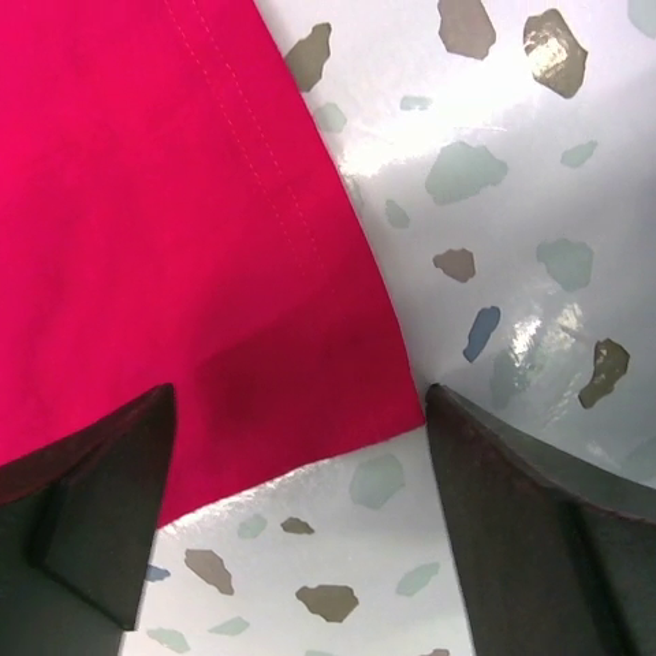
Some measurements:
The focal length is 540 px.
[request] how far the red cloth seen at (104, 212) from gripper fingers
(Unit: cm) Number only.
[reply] 7.8
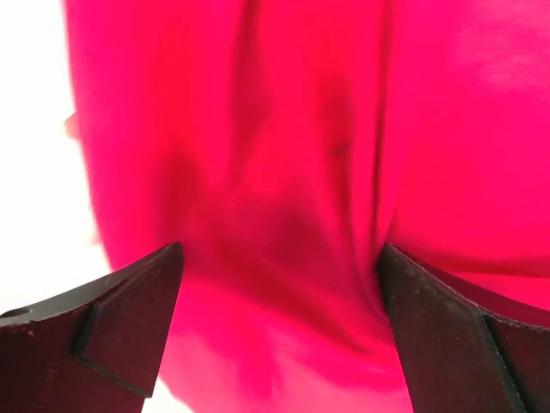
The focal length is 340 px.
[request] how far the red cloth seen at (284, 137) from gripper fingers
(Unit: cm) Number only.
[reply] 5.0
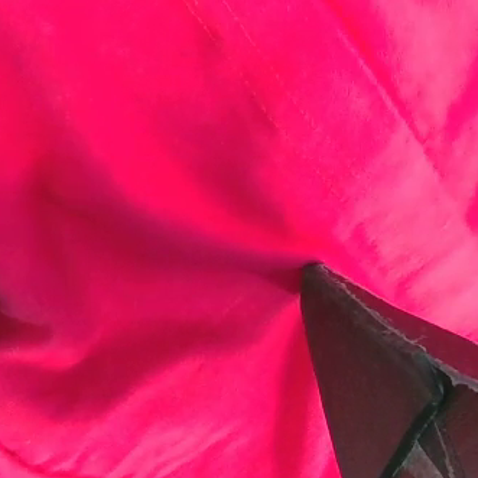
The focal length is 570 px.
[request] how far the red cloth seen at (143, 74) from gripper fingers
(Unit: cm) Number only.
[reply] 5.4
